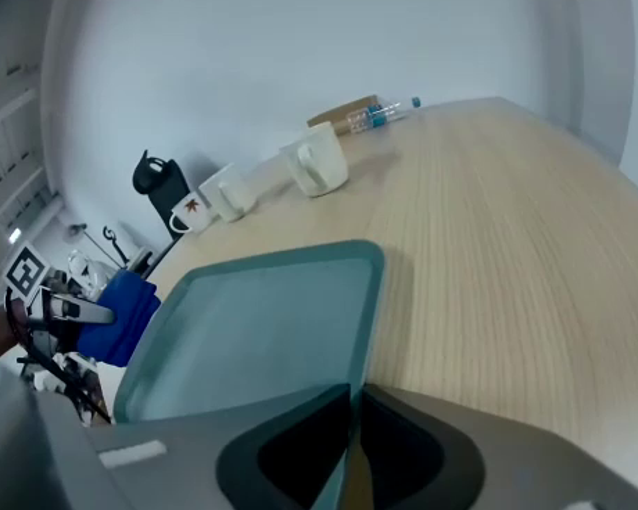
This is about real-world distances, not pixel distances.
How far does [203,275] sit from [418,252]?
0.280 metres

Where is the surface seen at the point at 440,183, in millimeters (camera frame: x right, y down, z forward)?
(131, -84, 206)

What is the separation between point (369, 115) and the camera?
1.728 feet

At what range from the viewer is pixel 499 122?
27.6cm

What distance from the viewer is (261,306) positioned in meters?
0.183

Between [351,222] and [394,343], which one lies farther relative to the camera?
[351,222]

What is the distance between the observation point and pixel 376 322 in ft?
0.412

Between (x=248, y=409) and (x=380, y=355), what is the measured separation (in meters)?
0.106

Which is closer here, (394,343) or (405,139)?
(394,343)

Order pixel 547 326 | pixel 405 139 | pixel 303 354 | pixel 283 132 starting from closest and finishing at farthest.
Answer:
1. pixel 547 326
2. pixel 303 354
3. pixel 405 139
4. pixel 283 132

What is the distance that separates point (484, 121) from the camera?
0.994 feet

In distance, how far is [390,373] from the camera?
3.82 inches

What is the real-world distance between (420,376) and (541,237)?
13.4 centimetres

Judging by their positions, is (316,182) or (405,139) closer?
(316,182)

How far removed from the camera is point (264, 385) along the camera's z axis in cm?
13.4

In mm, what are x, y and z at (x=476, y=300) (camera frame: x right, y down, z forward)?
(92, 25, 99)

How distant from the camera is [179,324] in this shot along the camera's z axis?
238mm

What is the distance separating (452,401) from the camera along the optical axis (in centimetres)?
7.0

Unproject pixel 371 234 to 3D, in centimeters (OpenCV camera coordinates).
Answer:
(4.9, -2.0, 19.5)

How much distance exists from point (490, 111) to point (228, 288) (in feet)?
2.033

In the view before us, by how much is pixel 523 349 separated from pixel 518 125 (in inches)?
16.22

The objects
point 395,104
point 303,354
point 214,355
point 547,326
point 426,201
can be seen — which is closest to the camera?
point 547,326

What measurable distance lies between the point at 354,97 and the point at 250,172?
0.518 meters
